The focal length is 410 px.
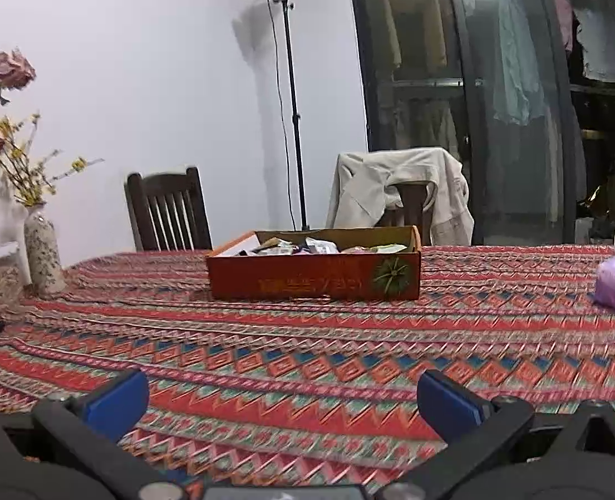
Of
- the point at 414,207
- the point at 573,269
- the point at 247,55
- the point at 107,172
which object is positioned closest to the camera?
the point at 573,269

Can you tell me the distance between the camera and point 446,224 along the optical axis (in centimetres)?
145.2

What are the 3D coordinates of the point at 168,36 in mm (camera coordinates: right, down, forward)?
(-513, -822, 1363)

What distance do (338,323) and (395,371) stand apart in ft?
0.458

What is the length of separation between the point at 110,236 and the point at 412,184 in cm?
105.0

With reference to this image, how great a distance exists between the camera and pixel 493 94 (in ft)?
7.308

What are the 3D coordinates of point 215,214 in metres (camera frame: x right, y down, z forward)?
(-0.389, -0.152, 1.720)

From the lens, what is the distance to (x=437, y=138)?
2.244 meters

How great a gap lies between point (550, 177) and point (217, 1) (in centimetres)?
219.5

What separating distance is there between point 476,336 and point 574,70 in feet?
9.840

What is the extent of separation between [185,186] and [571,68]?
2805 millimetres

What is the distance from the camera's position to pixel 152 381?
384 millimetres

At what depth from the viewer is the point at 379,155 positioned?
1517 millimetres

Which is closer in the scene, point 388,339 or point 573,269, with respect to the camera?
point 388,339

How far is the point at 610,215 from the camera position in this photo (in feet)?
10.091

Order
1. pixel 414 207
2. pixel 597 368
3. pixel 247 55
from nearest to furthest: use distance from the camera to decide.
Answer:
pixel 597 368 < pixel 414 207 < pixel 247 55

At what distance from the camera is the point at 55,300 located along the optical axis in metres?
0.675

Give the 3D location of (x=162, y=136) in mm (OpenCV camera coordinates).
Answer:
(-504, -406, 1354)

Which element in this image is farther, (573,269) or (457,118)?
(457,118)

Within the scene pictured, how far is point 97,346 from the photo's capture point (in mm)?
471

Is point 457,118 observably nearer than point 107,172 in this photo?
No

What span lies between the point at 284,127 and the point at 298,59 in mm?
392

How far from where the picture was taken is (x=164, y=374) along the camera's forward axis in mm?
399
